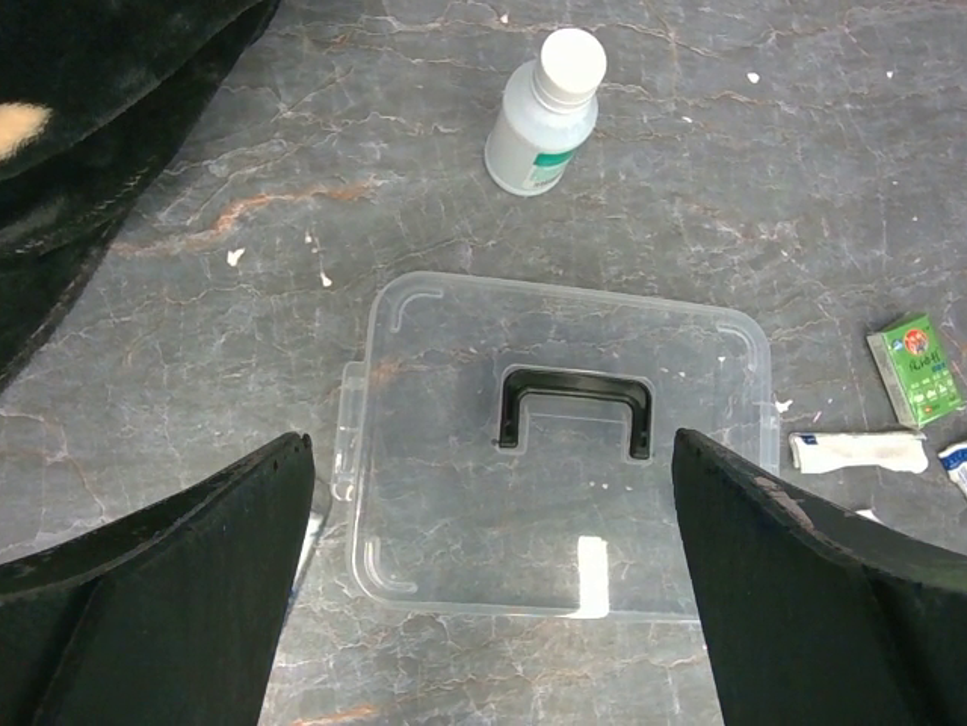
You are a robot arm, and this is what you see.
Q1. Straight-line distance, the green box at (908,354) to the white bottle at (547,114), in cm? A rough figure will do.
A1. 25 cm

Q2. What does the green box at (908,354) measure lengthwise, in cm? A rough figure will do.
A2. 6 cm

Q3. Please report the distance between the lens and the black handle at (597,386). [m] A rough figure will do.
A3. 0.33 m

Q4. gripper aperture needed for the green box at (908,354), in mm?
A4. 36 mm

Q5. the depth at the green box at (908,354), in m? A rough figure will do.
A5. 0.38 m

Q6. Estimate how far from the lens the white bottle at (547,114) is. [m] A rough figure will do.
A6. 0.29 m

